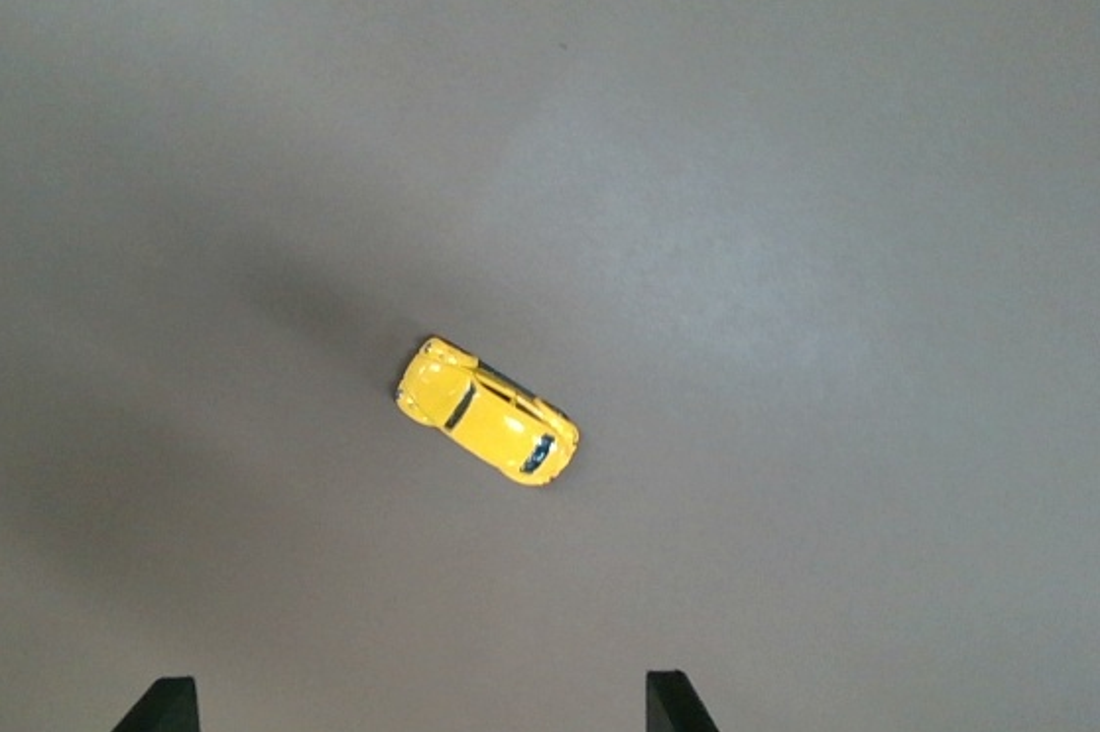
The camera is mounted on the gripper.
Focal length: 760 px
How far is the yellow car from me, looking through this camera?
39.9 centimeters

Width across the yellow car, please.
4.4 centimeters

What length does the yellow car have?
10.1 centimeters

